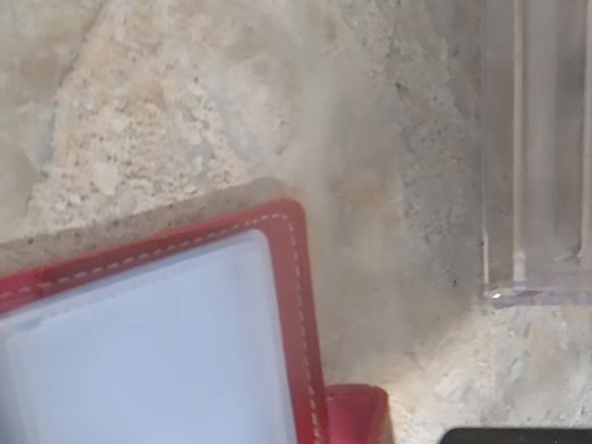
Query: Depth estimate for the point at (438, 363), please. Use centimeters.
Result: 18.0 centimeters
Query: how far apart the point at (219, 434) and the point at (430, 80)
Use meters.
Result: 0.100 meters
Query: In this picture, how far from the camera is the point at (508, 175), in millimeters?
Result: 204 millimeters
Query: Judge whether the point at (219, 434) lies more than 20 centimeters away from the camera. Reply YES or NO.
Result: NO
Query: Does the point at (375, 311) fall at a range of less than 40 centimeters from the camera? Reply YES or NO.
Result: YES
